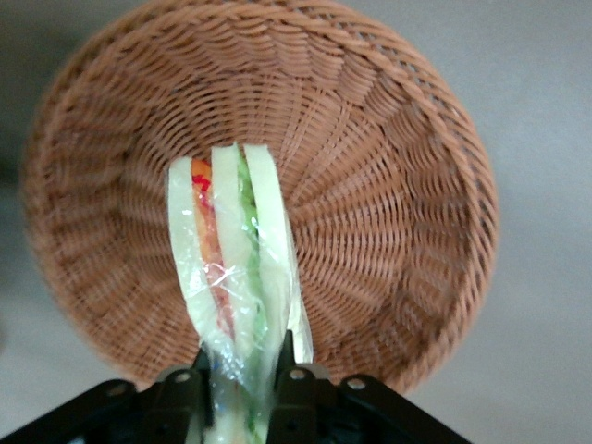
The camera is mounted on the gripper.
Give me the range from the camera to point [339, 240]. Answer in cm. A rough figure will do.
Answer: Looks like 26 centimeters.
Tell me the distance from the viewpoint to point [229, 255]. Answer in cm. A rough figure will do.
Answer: Approximately 13 centimeters.
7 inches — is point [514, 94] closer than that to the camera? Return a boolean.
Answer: False
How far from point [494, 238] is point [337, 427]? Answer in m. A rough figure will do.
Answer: Straight line: 0.15 meters.
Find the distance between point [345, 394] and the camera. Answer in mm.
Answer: 108 millimeters, roughly.
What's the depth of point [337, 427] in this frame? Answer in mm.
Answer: Somewhere near 105 millimeters.
